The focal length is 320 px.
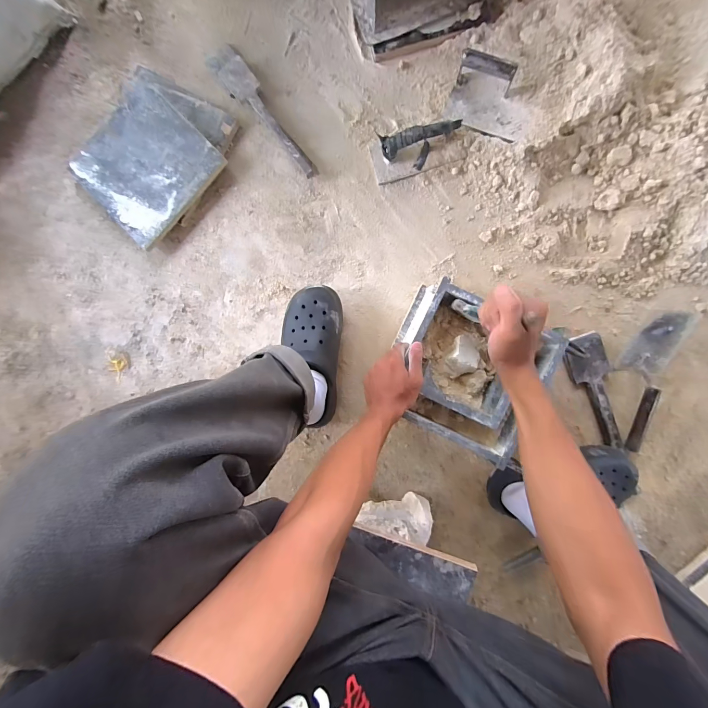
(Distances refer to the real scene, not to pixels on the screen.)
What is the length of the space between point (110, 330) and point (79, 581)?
702 millimetres

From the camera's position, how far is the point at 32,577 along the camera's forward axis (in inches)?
5.83

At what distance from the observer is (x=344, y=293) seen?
0.659 m

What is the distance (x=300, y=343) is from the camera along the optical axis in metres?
0.587

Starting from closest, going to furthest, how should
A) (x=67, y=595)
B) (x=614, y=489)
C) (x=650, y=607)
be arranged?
(x=67, y=595), (x=650, y=607), (x=614, y=489)

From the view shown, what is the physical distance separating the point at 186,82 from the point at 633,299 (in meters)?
1.034

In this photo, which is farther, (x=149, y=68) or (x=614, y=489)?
(x=149, y=68)

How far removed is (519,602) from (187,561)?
0.803m

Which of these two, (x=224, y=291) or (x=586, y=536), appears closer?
(x=586, y=536)

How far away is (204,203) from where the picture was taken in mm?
678

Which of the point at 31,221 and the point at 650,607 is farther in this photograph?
the point at 31,221

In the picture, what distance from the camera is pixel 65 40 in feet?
2.317

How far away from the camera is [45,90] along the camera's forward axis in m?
0.705

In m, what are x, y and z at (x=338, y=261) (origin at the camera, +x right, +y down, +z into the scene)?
(-0.032, -0.192, 0.668)

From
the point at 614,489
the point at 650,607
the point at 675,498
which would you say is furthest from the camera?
the point at 675,498

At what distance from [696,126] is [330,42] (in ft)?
2.339

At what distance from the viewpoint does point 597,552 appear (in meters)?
0.304

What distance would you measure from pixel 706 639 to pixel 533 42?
3.122ft

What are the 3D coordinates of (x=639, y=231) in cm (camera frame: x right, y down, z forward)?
(55.3, -23.6, 62.5)

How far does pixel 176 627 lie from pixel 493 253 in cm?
70.4

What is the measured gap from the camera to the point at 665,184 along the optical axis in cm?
61.5

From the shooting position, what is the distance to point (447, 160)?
0.639m

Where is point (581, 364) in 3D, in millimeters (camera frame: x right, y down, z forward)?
(450, 20, 640)
